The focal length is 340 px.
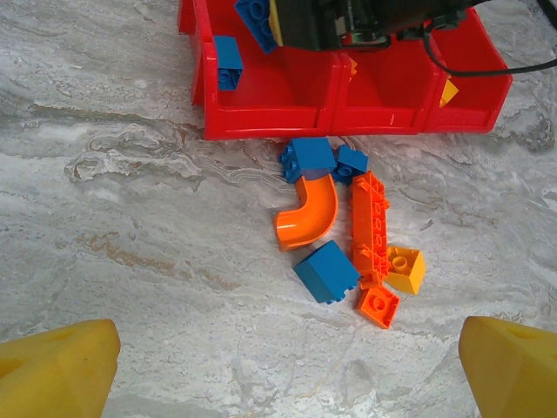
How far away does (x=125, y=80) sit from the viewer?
309 mm

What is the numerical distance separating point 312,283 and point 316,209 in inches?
2.67

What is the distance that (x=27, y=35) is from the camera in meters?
0.29

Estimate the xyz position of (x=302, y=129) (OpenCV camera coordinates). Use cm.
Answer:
(1.8, -7.4, 31.5)

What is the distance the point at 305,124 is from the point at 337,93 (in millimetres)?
40

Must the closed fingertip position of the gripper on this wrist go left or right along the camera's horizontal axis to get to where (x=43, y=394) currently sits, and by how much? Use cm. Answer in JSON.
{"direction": "left", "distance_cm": 4.9}

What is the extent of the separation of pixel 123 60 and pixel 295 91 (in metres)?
0.17

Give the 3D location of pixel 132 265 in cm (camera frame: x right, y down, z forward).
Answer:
(-11.3, 4.2, 25.5)

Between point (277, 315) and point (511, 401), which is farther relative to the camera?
point (277, 315)

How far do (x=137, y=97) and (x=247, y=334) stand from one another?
0.752 feet

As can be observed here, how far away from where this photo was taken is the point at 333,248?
0.28 meters

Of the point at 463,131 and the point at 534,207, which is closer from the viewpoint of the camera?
the point at 463,131

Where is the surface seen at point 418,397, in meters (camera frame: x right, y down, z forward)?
(0.119, 0.164, 0.295)

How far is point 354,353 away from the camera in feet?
0.95

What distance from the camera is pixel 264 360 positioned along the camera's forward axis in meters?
0.26

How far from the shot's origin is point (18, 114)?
26.6 centimetres

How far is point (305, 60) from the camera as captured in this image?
0.34m

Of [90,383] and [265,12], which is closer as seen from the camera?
[90,383]

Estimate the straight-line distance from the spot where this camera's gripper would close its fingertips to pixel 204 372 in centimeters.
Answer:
18.3

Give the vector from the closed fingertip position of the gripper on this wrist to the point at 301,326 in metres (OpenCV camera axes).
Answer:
(0.014, 0.062, 0.190)

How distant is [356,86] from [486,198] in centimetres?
21.4

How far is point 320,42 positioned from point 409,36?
0.07 m

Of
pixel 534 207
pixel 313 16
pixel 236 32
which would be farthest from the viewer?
pixel 534 207

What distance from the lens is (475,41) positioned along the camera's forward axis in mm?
424

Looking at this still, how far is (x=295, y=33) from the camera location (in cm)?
24.3

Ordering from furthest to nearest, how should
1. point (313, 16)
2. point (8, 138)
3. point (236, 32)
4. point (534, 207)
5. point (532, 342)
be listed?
point (534, 207)
point (236, 32)
point (8, 138)
point (313, 16)
point (532, 342)

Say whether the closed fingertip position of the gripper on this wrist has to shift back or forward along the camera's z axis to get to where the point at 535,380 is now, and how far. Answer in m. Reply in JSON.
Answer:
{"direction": "back", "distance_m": 0.026}
